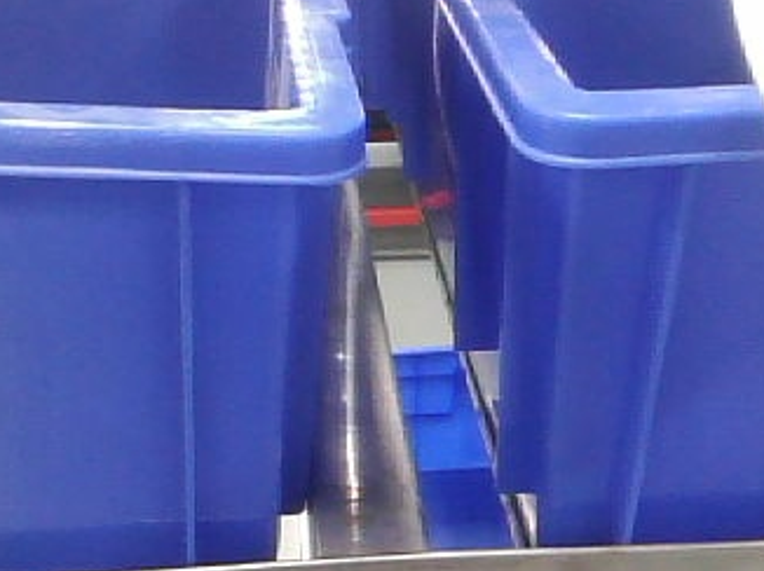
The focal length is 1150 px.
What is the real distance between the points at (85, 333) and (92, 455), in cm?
4.2
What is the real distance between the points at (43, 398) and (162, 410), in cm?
3.5
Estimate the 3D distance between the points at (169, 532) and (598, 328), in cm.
15.1
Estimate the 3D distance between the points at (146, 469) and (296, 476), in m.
0.060
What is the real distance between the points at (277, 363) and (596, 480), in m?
0.112
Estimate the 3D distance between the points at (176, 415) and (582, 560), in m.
0.138
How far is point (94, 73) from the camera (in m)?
0.613
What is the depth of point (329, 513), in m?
0.395
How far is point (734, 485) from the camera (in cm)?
38.2
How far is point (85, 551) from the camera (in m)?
0.374
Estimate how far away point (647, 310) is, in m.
0.337
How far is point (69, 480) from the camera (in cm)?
36.0
